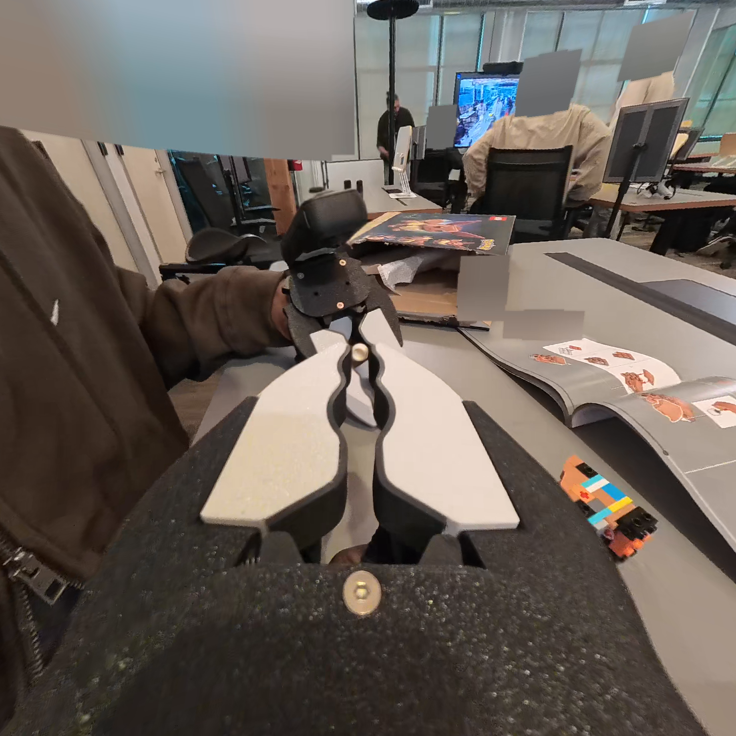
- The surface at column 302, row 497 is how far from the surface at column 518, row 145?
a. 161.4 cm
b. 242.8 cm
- b
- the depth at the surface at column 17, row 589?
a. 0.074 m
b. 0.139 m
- b
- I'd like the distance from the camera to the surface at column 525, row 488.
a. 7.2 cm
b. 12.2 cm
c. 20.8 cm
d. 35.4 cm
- a
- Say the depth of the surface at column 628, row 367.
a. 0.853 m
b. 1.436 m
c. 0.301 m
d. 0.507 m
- c
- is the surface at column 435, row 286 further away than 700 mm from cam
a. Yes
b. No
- b
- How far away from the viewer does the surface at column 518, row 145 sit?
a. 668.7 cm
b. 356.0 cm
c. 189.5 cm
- c
